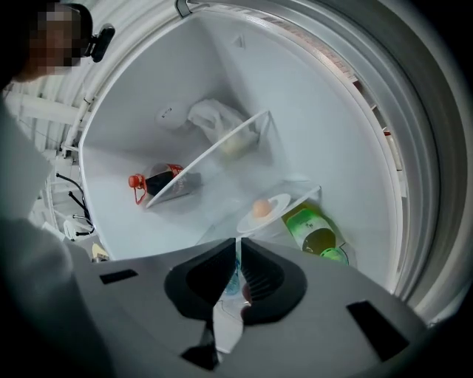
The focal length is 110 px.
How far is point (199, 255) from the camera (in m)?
0.071
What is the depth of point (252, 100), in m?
0.231
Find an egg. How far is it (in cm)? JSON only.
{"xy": [261, 207], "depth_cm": 25.2}
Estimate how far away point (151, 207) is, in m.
0.291
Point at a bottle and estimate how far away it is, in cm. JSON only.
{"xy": [311, 231], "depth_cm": 20.8}
